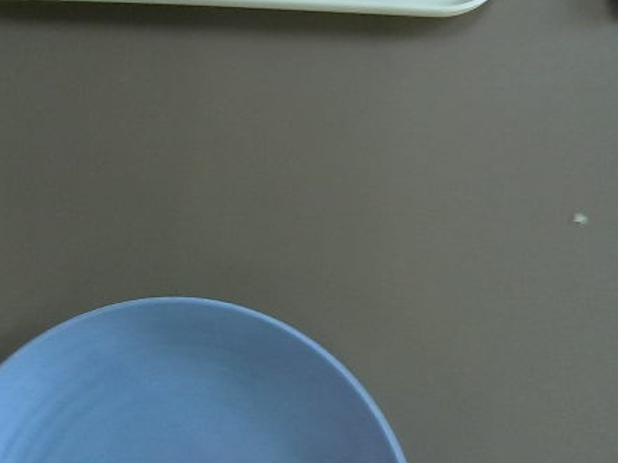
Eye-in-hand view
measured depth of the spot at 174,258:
28.6 cm.
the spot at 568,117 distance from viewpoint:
29.1 cm.
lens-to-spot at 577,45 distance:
29.7 cm.
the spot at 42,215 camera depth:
29.2 cm.
